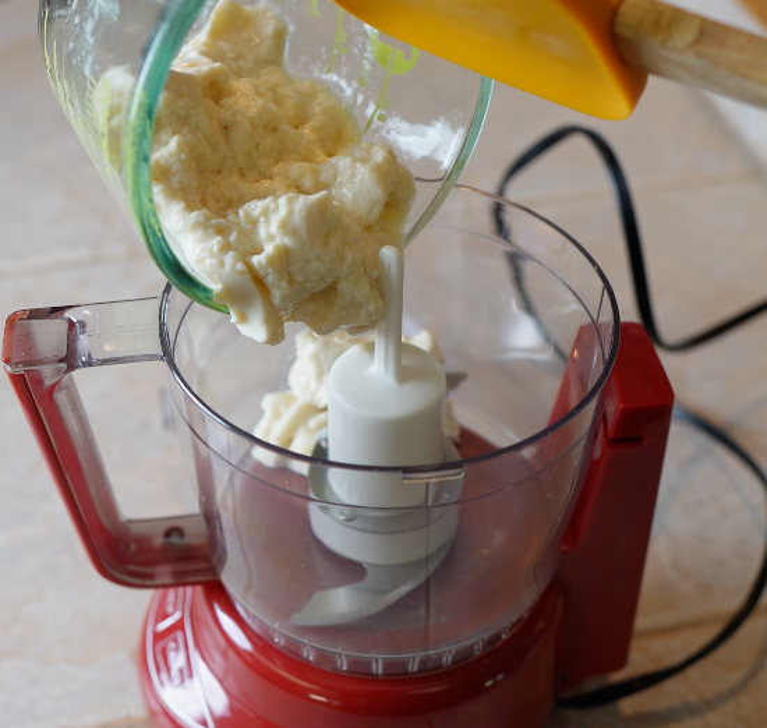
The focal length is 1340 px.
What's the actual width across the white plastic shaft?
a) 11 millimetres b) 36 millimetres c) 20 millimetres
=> b)
